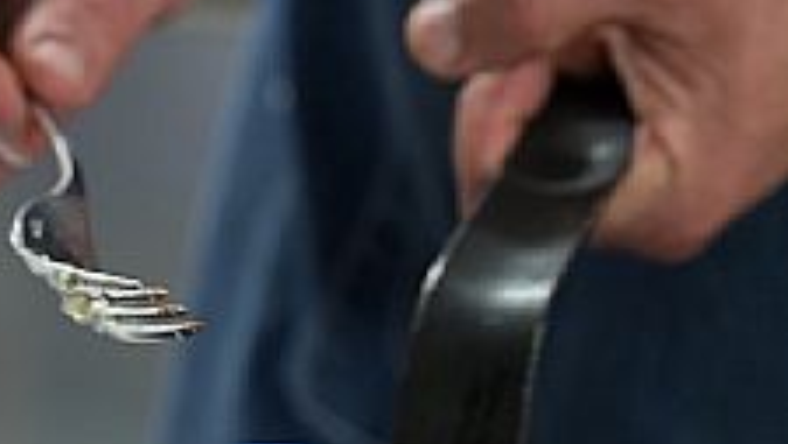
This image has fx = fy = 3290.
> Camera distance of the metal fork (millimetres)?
829 millimetres
